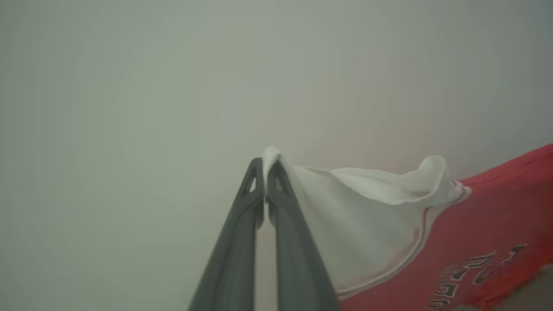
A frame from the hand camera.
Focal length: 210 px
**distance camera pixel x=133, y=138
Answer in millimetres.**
270 millimetres, roughly.

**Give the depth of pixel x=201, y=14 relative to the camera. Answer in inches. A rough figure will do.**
Pixel x=201, y=14 sits about 11 inches away.

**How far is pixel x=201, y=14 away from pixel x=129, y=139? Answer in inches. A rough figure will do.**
Best guess: 7 inches.

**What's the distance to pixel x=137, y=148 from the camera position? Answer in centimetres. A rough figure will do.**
The depth is 27 centimetres.

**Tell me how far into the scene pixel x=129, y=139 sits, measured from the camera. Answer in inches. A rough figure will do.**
I'd say 11 inches.

